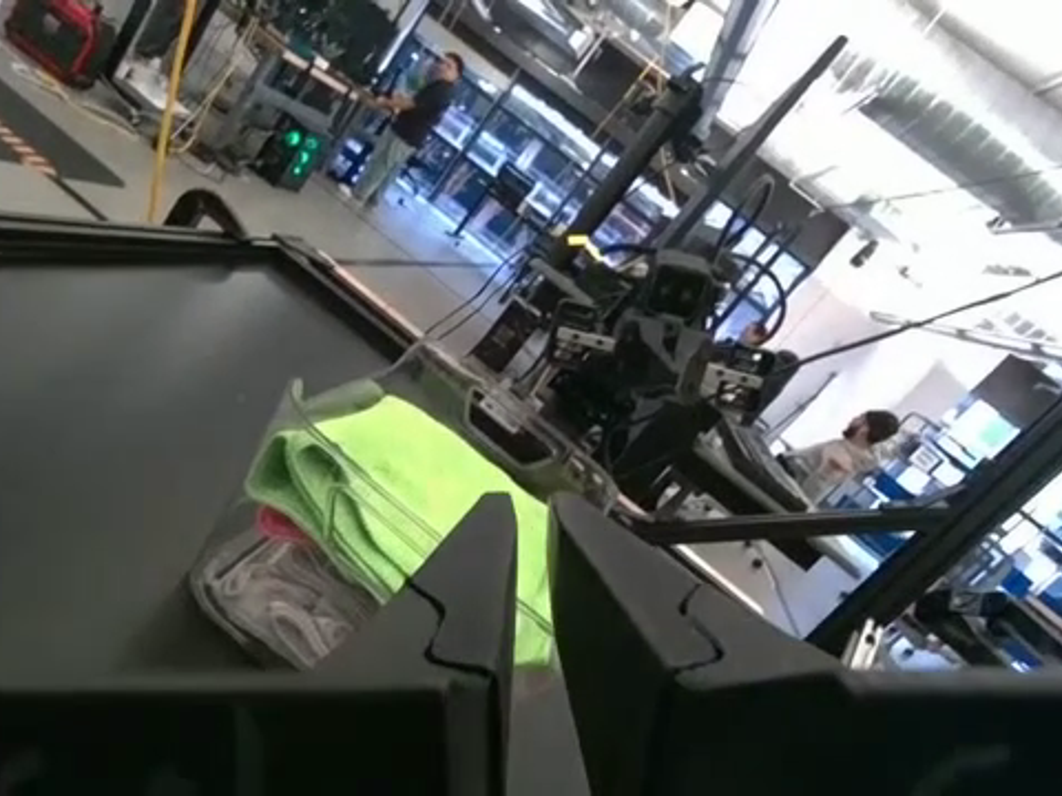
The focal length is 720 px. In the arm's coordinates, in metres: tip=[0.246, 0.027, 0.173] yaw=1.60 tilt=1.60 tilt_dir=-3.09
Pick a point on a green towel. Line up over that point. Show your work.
Green towel: at (421, 465)
Spot straight below the gripper: below the picture
Error right in the picture ~ 0.019 m
Error up in the picture ~ 0.204 m
Picture right, in the arm's axes = (cos(yaw), sin(yaw)) = (cos(1.60), sin(1.60)) = (-0.029, 1.000)
Picture up, in the arm's axes = (-sin(yaw), cos(yaw)) = (-1.000, -0.029)
Move = error right * picture right + error up * picture up = 0.019 * (-0.029, 1.000) + 0.204 * (-1.000, -0.029) = (-0.205, 0.013) m
Goal = tip + move = (0.246, 0.027) + (-0.205, 0.013) = (0.041, 0.040) m
Length of the move = sqrt((-0.205)**2 + 0.013**2) = 0.205 m
Lined up to begin with (within 0.02 m)? 0.205 >= 0.02, so no
